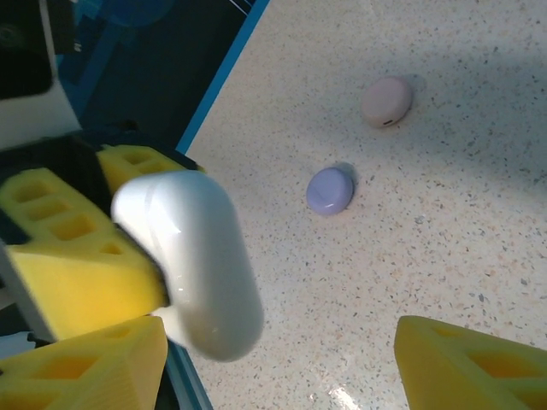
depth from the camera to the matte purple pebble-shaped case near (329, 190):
32.0 cm
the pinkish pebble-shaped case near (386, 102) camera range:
30.7 cm
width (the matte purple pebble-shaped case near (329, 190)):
4.7 cm
